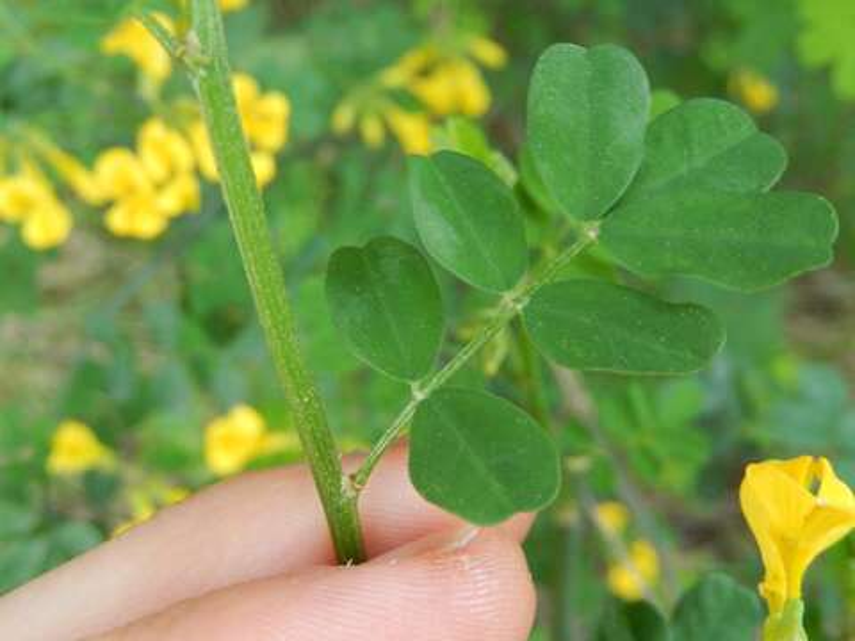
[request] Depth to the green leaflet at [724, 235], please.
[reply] About 174 mm from the camera.
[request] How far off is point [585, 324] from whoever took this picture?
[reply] I'd say 177 mm.
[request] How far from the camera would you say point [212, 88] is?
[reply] Somewhere near 167 mm.
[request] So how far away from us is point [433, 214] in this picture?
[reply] Looks like 181 mm.
